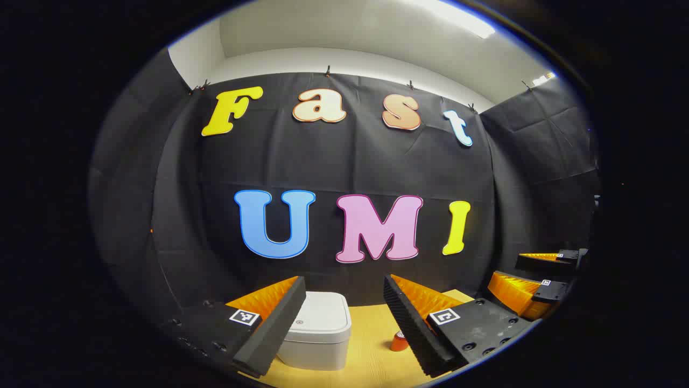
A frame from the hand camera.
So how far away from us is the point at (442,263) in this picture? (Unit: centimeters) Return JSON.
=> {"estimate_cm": 70.5}
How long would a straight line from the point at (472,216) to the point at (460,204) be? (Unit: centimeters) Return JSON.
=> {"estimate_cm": 12.3}
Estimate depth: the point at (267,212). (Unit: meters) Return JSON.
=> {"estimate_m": 0.621}
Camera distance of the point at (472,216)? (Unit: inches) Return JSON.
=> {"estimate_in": 28.0}
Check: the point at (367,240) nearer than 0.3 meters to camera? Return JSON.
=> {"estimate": false}
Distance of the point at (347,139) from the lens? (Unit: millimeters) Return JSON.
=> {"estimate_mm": 667}
